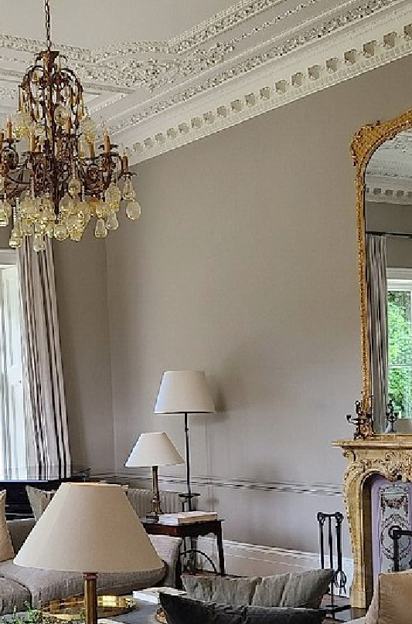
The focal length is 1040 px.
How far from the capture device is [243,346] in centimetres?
776

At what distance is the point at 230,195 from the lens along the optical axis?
7.93 metres

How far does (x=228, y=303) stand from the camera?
7.93 meters

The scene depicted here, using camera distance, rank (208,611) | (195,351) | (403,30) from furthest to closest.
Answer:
(195,351)
(403,30)
(208,611)

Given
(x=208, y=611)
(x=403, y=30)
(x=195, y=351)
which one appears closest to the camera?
(x=208, y=611)

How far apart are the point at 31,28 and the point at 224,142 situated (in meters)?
2.04

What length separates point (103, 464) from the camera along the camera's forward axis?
914 centimetres

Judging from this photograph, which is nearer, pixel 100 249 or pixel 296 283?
pixel 296 283

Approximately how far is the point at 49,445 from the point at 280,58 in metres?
3.73

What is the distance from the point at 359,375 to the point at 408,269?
78 cm

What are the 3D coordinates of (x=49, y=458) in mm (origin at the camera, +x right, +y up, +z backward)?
(-1333, -1244, -8727)

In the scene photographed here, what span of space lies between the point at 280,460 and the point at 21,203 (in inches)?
128

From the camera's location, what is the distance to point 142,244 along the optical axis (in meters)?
8.92

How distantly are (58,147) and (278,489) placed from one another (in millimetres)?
3414

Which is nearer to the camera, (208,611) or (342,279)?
(208,611)

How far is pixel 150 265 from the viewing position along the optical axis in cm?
880

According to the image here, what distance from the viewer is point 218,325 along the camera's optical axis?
8021 millimetres

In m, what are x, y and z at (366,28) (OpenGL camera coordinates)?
(0.98, 1.74, -6.60)

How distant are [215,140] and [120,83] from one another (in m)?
0.88

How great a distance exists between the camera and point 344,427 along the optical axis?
6912mm

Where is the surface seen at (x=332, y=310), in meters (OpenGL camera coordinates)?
(0.84, 0.00, -7.00)

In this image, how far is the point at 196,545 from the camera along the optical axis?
25.6ft

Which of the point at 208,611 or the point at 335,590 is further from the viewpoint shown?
the point at 335,590
